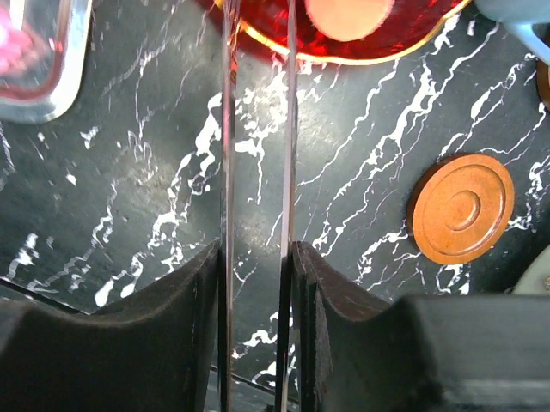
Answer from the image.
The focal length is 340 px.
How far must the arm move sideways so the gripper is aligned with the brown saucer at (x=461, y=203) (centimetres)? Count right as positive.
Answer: +18.7
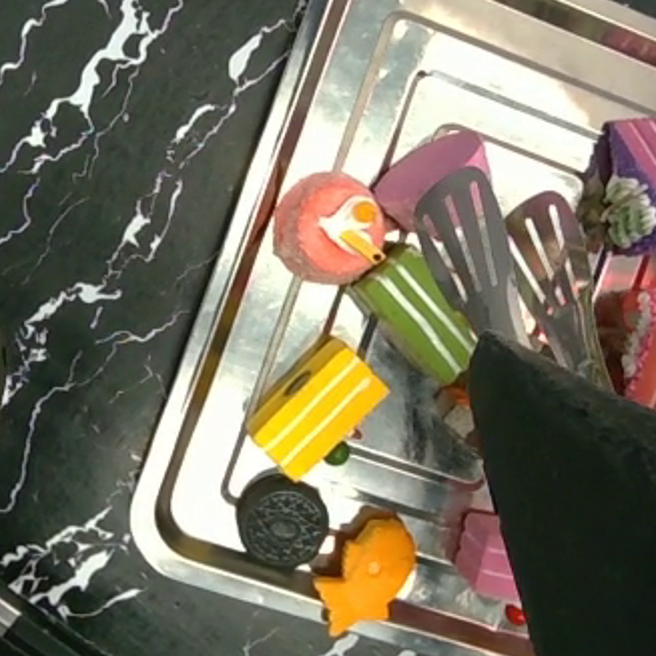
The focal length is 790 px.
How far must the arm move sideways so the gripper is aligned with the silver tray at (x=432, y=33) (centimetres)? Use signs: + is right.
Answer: +9.7
